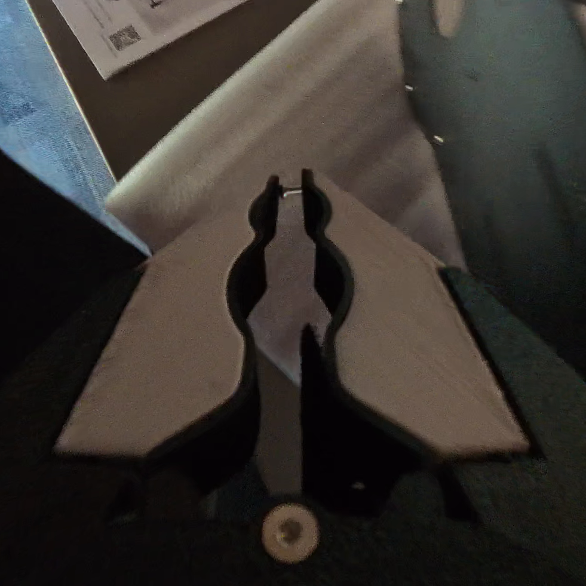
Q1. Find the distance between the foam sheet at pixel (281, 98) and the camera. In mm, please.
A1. ~305 millimeters

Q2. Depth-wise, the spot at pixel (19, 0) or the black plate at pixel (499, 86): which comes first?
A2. The black plate at pixel (499, 86)

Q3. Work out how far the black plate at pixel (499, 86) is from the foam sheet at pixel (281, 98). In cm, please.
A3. ~15.5 centimeters

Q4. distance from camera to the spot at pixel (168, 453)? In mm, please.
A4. ~68 millimeters

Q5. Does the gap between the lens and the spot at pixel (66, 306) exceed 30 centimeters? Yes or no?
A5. No

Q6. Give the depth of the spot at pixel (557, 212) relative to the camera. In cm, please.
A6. ~16.9 centimeters

